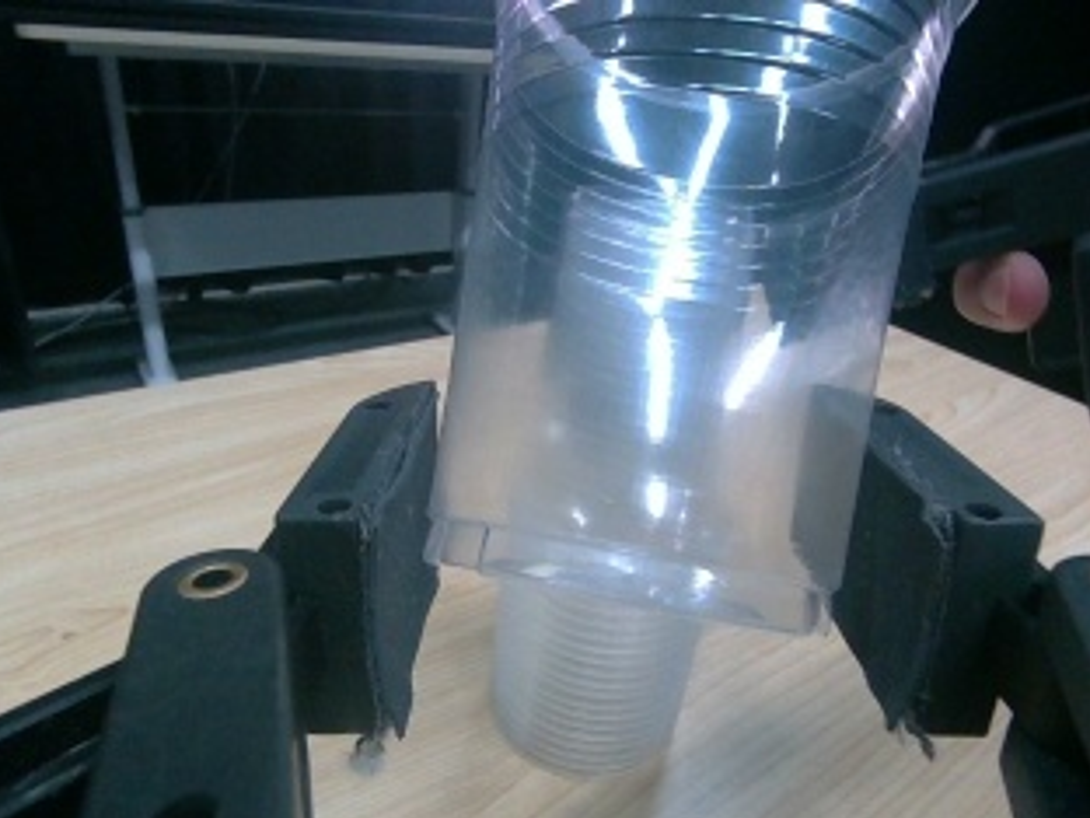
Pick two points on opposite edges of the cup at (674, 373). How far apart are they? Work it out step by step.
Physical span ≈ 4.3 cm
Edge pixels: (459, 345), (871, 399)
Span in the image = sqrt((871 - 459)^2 + (399 - 345)^2) = 416 px
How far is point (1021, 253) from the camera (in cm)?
16.1
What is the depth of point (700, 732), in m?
0.278
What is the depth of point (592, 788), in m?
0.254
